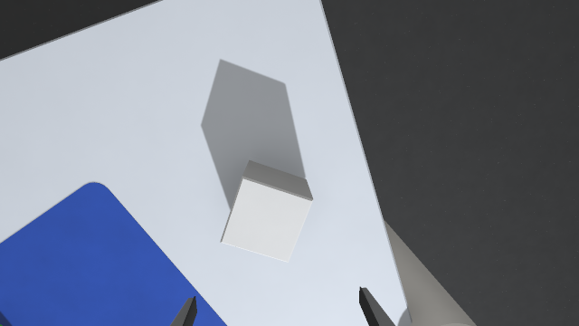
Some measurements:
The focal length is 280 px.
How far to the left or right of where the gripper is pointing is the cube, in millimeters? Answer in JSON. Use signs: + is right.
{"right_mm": -6}
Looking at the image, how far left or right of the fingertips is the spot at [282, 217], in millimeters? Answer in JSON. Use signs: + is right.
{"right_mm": 5}
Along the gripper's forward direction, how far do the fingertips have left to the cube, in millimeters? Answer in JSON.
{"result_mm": 88}
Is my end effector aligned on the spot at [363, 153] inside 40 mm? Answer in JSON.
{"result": false}
